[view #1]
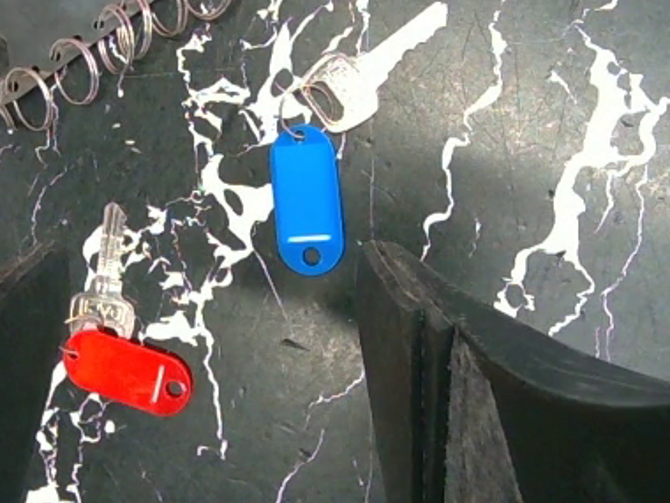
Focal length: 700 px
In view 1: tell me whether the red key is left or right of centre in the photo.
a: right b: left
b: left

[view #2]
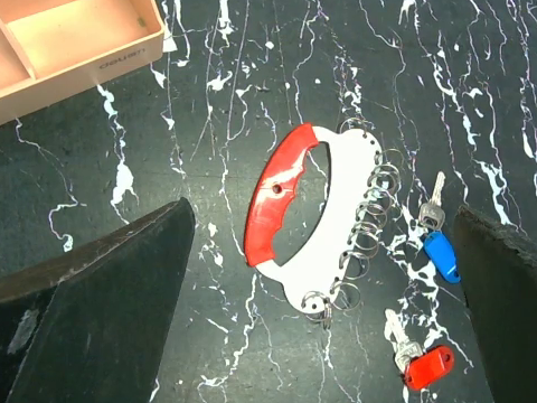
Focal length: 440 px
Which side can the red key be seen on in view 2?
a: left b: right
b: right

